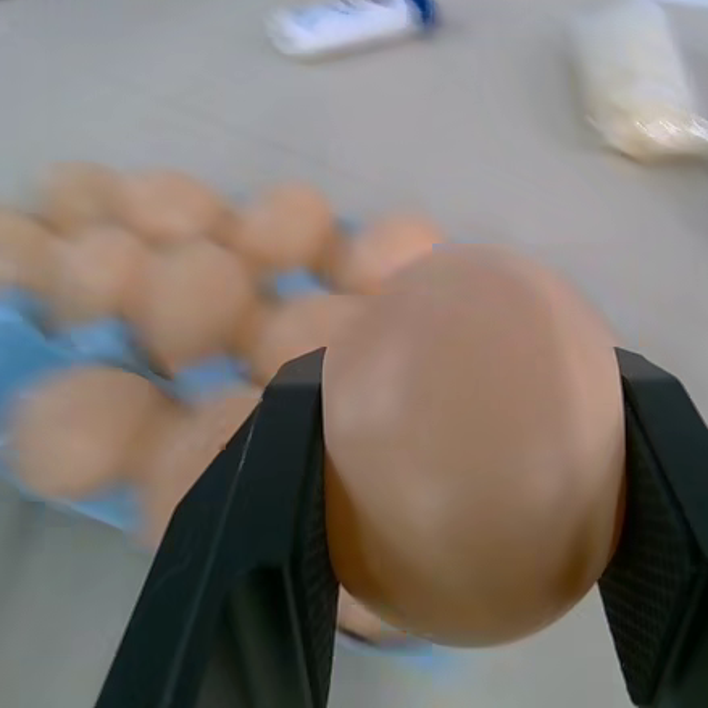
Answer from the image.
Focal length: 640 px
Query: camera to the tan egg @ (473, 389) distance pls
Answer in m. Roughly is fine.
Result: About 0.07 meters
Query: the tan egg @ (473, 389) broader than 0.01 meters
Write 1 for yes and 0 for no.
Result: 1
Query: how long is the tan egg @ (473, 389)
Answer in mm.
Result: About 46 millimeters
